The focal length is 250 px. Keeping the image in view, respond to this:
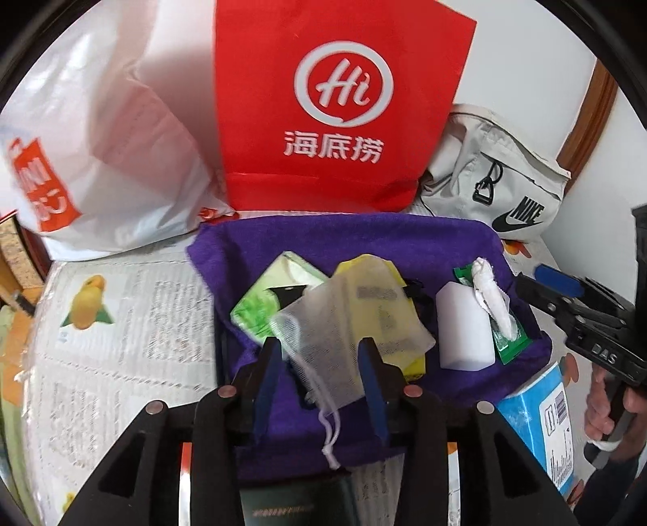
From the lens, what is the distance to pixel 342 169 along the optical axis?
239 millimetres

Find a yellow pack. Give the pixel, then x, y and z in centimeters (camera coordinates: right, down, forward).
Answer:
(416, 368), at (7.5, 6.7, 17.3)

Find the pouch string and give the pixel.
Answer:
(330, 437)

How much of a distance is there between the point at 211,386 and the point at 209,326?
5.2cm

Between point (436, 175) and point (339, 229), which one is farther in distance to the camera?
point (436, 175)

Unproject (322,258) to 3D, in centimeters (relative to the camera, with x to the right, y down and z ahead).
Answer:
(0.3, -2.2, 24.2)

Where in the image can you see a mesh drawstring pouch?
(343, 319)

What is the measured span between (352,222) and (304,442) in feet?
0.655

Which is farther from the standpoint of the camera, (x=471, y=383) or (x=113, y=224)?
(x=471, y=383)

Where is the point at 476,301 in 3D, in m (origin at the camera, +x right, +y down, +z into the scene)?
(0.154, 0.020, 0.208)

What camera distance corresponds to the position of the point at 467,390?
0.185m

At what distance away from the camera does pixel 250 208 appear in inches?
10.90

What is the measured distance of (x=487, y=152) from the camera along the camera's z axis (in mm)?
231

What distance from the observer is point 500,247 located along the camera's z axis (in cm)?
26.5

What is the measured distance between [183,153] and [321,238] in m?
0.164

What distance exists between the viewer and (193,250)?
0.195 meters

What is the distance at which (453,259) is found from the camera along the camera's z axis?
10.83 inches

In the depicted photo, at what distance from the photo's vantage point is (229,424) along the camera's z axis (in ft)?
0.214

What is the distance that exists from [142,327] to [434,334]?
271mm

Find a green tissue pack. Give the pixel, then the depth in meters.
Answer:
[266,299], 0.183 meters

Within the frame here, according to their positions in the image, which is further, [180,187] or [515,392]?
[180,187]
